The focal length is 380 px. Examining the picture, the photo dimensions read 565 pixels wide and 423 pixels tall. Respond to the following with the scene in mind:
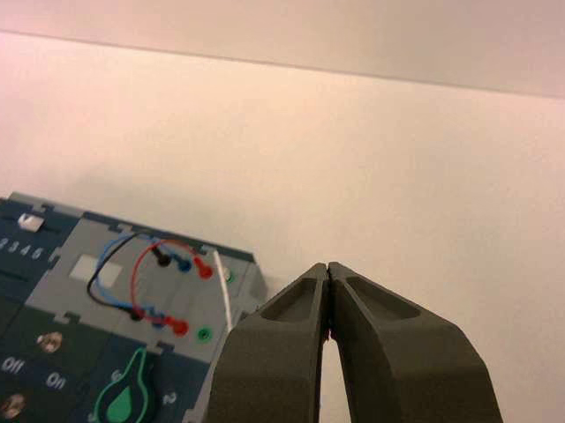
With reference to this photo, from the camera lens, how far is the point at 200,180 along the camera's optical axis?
1.748 ft

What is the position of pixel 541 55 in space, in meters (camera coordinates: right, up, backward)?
(0.359, 0.217, -0.495)

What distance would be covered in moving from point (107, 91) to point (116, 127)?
9.2 centimetres

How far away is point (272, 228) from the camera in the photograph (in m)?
0.48

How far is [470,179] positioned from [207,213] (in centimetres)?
35.2

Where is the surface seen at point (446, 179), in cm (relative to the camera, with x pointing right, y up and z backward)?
(21.9, 4.3, -48.7)

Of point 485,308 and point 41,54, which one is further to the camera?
point 41,54

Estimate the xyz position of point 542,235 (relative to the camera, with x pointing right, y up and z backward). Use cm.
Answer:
(31.5, -2.9, -43.2)

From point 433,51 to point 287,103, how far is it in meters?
0.23

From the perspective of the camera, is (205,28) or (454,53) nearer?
(454,53)

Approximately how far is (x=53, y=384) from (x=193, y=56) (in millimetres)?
549

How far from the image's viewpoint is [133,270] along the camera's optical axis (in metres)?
0.37

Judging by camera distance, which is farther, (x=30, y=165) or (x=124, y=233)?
(x=30, y=165)

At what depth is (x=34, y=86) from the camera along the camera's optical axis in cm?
67.4

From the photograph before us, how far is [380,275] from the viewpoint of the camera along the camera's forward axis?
43.1 cm

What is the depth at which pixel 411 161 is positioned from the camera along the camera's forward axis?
0.51m

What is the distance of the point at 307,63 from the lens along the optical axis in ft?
2.03

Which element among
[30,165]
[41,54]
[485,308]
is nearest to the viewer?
[485,308]

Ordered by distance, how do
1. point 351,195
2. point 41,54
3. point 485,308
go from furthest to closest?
point 41,54 → point 351,195 → point 485,308

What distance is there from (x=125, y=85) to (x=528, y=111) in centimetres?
64.3

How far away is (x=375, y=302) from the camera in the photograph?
0.09 metres

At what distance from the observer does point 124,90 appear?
2.120 feet

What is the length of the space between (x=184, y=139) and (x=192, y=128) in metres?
0.02
